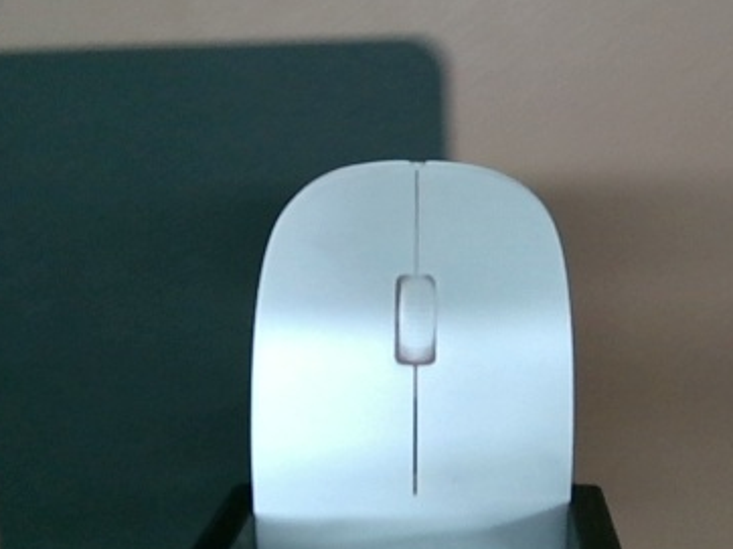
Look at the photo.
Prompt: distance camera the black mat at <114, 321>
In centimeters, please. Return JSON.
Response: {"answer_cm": 27.5}

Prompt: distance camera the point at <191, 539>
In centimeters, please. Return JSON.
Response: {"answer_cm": 29.3}

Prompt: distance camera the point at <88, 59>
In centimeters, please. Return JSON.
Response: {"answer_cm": 25.5}

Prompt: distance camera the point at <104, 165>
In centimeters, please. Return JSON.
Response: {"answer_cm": 26.3}

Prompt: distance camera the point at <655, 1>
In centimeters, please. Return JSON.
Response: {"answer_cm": 23.2}

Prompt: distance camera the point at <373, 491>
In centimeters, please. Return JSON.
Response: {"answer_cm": 13.5}

